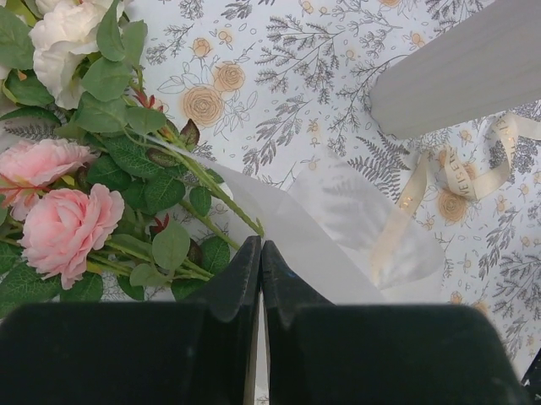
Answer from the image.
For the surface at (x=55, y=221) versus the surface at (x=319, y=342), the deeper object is the surface at (x=55, y=221).
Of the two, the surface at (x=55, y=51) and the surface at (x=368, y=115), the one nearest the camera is the surface at (x=55, y=51).
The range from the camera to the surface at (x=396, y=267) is 38 centimeters.
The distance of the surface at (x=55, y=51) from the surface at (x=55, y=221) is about 12 centimeters.
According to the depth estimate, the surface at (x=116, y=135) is 26 centimeters from the camera.
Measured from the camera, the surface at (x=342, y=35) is 36 centimeters away.
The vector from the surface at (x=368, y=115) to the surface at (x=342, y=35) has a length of 9 centimeters.
